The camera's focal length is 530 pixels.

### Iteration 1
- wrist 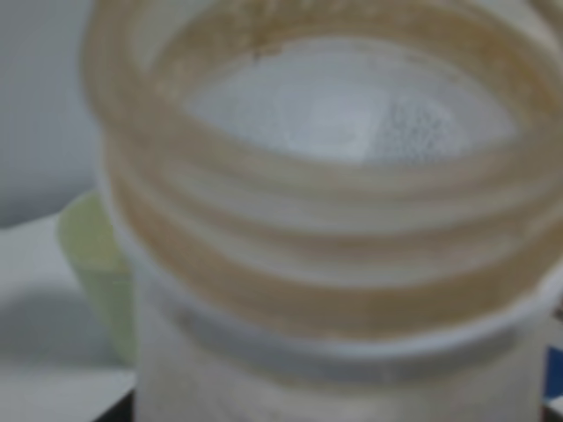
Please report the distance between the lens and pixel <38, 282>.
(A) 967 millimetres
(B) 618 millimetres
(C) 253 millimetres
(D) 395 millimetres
D

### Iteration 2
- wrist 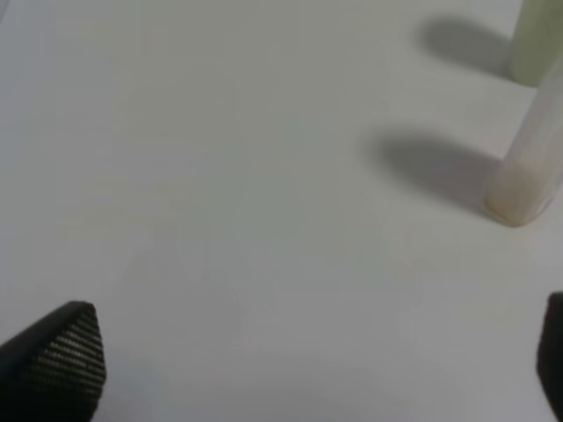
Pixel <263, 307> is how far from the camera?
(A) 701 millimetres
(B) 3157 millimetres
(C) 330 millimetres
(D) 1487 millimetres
C
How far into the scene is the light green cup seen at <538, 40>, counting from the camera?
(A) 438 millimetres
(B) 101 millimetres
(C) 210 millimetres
A
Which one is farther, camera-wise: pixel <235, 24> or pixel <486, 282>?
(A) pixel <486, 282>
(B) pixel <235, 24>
B
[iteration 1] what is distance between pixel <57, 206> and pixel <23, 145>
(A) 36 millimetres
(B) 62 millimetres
B
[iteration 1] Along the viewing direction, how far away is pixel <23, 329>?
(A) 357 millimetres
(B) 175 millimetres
A
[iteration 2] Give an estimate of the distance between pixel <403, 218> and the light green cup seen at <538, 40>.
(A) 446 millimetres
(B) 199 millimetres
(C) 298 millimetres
B
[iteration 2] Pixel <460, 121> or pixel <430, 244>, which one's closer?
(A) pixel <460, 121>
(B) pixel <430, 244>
B
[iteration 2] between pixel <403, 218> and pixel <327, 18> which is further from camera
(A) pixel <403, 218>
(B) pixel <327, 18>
B
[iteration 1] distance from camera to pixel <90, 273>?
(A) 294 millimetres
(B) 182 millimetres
A
